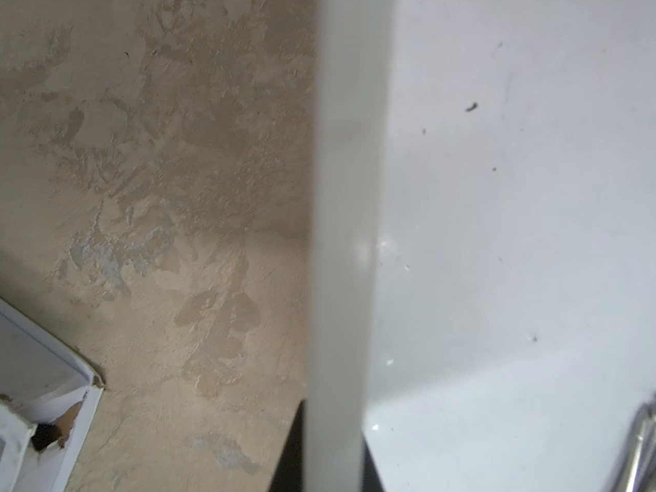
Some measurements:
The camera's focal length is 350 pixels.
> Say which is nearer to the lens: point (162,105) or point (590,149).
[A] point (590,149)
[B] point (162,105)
A
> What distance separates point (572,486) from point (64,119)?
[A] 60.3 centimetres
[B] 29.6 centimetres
B
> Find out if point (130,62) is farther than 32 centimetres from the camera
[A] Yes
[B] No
B
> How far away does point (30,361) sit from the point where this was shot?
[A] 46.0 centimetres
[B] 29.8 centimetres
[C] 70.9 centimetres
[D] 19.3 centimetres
D
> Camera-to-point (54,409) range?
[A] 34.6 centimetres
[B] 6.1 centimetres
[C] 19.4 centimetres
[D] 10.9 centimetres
C
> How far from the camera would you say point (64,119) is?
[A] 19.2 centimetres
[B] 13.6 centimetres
A
